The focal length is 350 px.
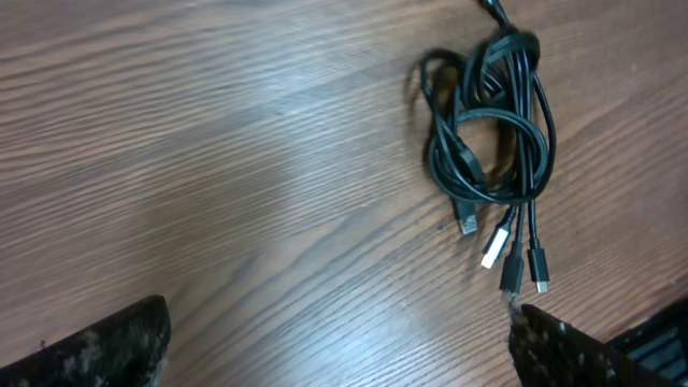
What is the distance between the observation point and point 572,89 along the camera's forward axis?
28.0cm

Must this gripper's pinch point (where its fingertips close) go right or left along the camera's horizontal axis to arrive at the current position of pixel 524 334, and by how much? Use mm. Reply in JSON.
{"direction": "right", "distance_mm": 47}

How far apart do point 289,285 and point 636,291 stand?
317 millimetres

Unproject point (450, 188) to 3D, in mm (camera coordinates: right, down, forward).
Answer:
(75, -4, 249)

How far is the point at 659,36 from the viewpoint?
29.3 centimetres

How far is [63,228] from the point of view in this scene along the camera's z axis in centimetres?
21.1

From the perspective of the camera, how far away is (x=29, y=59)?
198 mm

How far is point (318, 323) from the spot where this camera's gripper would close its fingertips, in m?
0.171

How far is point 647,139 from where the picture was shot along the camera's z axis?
0.302m

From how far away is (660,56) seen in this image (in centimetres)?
29.5

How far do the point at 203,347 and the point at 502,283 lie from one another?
0.226m

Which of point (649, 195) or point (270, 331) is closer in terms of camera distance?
point (270, 331)

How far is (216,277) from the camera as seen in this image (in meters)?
0.234

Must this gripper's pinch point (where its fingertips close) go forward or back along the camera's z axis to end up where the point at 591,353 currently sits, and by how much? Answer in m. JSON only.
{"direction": "back", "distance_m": 0.028}

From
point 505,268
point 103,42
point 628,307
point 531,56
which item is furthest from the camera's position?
point 628,307

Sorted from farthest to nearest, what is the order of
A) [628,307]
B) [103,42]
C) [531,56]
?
[628,307] → [531,56] → [103,42]

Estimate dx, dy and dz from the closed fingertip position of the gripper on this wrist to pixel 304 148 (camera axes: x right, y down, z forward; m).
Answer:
(-0.026, -0.064, 0.143)

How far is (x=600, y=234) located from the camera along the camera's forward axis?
302 millimetres

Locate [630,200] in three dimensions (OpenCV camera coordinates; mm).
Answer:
(252, 6, 305)

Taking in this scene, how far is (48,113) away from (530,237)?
33.1 centimetres

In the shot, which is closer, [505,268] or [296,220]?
[296,220]

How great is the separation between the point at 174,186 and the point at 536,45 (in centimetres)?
25.8

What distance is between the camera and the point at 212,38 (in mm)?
218

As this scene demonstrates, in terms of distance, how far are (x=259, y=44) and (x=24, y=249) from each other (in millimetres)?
190

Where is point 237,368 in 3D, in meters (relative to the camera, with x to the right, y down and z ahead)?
(-0.076, 0.122, 0.244)

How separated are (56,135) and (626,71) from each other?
420 mm
